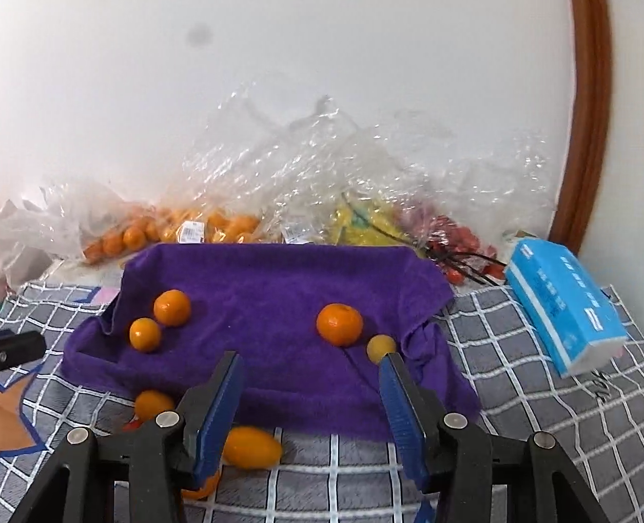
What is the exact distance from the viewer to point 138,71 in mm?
391

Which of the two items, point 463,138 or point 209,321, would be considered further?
point 463,138

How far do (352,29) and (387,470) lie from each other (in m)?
0.520

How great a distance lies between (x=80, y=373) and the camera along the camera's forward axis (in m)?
0.228

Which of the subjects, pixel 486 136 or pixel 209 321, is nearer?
pixel 209 321

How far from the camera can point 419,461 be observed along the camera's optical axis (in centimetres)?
6.4

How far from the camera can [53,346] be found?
10.63 inches

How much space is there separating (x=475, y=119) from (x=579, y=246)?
317mm

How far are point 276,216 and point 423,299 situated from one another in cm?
21.7

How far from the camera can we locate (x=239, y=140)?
40.6 centimetres

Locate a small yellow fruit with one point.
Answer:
(381,348)

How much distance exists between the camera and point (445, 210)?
0.410m

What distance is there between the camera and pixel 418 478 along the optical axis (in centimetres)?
6.1

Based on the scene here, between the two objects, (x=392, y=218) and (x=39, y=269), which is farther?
(x=39, y=269)

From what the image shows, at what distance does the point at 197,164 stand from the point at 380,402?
1.274ft

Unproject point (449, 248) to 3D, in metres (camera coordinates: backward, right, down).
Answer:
(-0.379, 0.161, -0.017)

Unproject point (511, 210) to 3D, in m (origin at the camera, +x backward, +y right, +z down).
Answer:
(-0.426, 0.295, -0.083)

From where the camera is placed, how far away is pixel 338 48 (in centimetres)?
38.7
